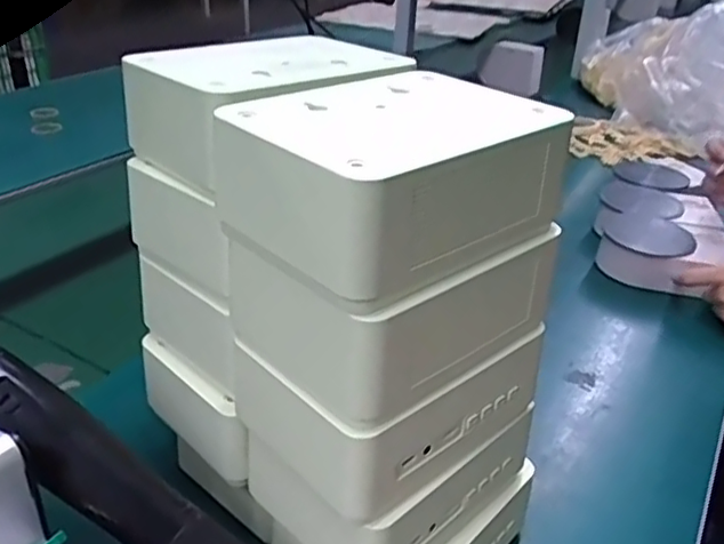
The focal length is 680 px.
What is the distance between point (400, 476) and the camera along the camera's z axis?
0.313 metres

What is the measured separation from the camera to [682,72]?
3.990 feet

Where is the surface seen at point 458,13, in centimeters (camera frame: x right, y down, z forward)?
(31.8, -85.1, 225.0)

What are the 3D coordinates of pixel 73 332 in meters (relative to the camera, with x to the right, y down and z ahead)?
(-0.262, 0.054, 0.621)

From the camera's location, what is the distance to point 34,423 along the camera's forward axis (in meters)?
0.331

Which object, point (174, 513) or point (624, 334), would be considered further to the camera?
point (624, 334)

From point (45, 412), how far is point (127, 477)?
0.052 m

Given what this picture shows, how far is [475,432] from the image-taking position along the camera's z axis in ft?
1.140

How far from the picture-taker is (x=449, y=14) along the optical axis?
7.400 feet

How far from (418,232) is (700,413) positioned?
41.1 centimetres

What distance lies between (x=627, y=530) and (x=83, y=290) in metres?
0.515

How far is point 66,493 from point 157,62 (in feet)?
0.731

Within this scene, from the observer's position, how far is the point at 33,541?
1.070ft

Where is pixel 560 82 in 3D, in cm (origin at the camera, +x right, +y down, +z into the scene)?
(42.7, -40.7, 147.4)

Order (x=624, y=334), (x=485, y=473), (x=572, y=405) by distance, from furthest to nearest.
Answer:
1. (x=624, y=334)
2. (x=572, y=405)
3. (x=485, y=473)

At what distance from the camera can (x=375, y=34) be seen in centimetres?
208.0

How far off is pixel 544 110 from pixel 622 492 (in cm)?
31.3

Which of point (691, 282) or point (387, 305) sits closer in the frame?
point (387, 305)

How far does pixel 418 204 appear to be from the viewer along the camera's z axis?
10.08 inches

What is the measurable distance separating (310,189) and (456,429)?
0.150m

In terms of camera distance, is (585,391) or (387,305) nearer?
(387,305)

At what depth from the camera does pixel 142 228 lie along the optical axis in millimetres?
392

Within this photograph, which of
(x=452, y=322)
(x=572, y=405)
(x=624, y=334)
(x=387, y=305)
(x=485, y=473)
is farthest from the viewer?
(x=624, y=334)
